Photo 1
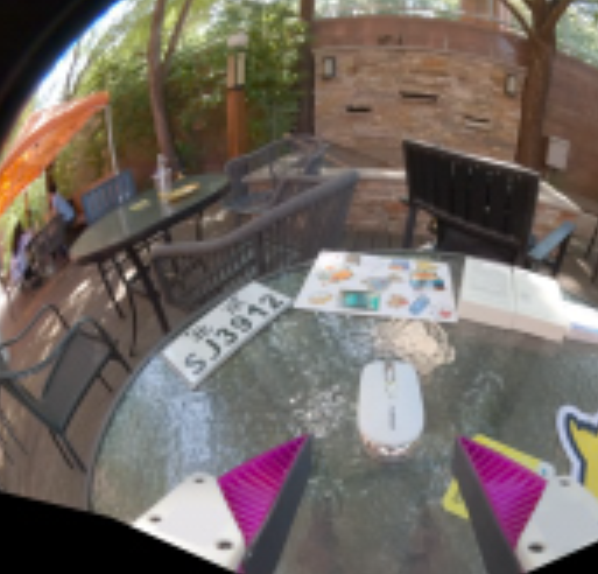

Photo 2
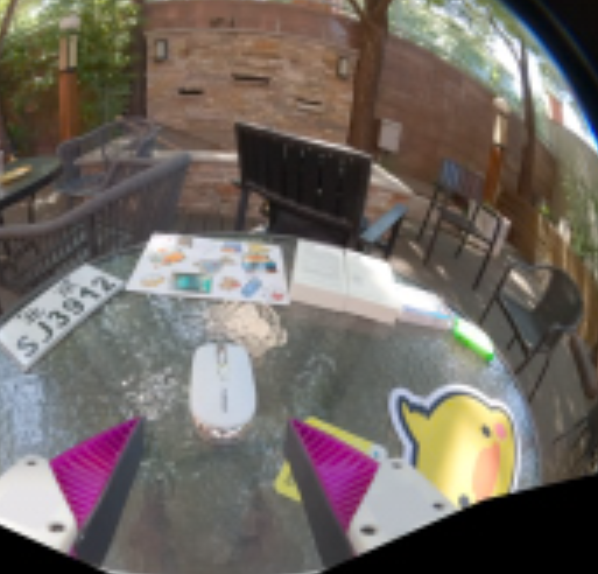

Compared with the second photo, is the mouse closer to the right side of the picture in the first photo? yes
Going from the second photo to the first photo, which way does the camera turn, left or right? left
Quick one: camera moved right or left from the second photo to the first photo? left
